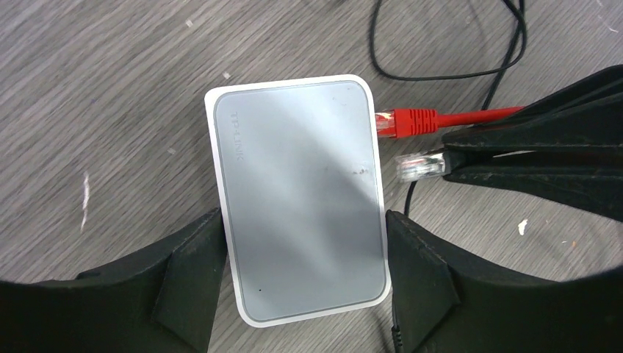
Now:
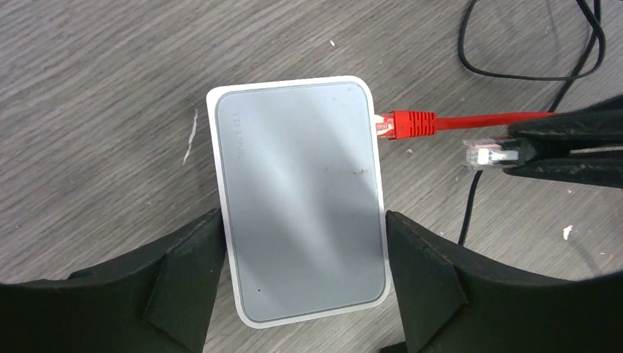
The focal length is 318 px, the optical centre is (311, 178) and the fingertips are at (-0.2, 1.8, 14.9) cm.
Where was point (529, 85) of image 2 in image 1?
[457, 82]
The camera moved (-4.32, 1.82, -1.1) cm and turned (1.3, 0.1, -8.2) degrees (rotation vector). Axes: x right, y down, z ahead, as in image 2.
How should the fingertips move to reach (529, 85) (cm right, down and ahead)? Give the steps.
In image 1: (457, 82)
Lens distortion: small
Without the rotation = (457, 82) rotated by (-1.3, -0.1, 8.2) degrees = (467, 111)
Disparity in x = 467 − 529 = -62 px
Pixels from centre = 467 − 311 = 156 px
Depth = (focal length × move right − pixels from centre × move ahead) ÷ disparity = (318 × (-4.32) − 156 × (-1.1)) ÷ (-62) = (-1373.76 − (-171.6)) ÷ (-62) = -1202.16 ÷ (-62) = 19.4 cm
Right of the camera ≈ 13.5 cm
Down from the camera ≈ -5.7 cm
From the fingertips = (right, down, depth) − fingertips = (13.5, -5.7, 19.4) − (-0.2, 1.8, 14.9) = (13.7, -7.5, 4.5) cm
Between the fingers? no
